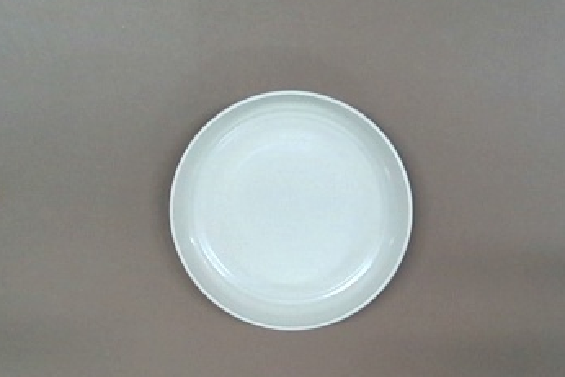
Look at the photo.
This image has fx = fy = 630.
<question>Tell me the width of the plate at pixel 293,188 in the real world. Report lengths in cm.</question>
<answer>Approximately 19.7 centimetres.</answer>
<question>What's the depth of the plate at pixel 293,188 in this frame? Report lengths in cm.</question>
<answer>Roughly 53.1 centimetres.</answer>
